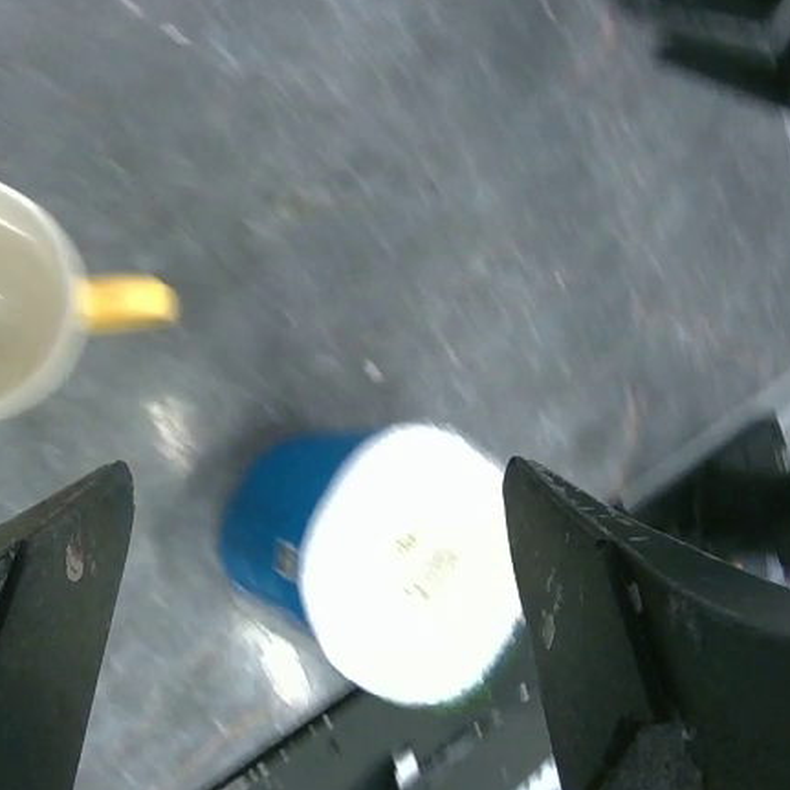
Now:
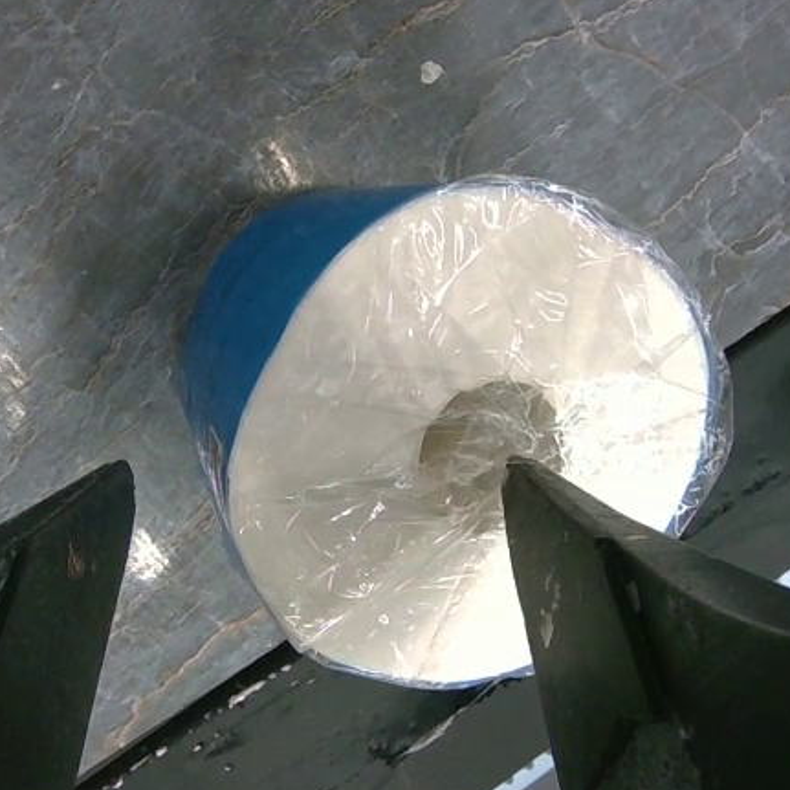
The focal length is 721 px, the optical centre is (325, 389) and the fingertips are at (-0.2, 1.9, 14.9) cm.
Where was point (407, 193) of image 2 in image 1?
[364, 433]
